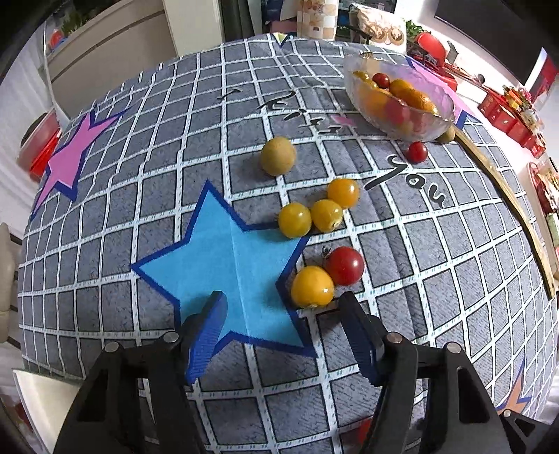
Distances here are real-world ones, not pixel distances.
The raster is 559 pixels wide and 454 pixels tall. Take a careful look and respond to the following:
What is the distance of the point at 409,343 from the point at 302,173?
13.3 cm

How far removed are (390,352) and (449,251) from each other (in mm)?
118

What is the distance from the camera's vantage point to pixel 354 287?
12.7cm

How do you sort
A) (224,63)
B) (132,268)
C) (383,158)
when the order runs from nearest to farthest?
(132,268) → (383,158) → (224,63)

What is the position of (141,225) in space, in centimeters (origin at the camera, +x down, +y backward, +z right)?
(-1.0, -14.3, -11.0)

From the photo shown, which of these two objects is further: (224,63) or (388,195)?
(224,63)

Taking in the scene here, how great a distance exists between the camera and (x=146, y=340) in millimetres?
113

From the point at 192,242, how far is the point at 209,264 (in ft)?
0.069

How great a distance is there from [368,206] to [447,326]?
109mm

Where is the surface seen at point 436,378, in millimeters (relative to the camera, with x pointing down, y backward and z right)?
(53, -52, 59)

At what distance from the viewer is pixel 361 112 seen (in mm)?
168

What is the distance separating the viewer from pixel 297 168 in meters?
0.159

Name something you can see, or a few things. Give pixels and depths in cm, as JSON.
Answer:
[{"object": "red tomato", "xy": [344, 265], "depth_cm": 11.3}, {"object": "yellow tomato", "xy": [312, 286], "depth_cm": 10.8}, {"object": "blue star", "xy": [230, 265], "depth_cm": 13.2}, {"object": "brownish-green fruit", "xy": [278, 155], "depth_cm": 13.8}]

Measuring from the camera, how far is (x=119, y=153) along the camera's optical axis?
0.175 m

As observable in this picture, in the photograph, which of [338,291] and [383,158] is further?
[383,158]

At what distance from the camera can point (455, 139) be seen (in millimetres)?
184

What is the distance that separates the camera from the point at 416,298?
4.78 inches

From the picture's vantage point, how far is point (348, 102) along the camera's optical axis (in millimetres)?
194
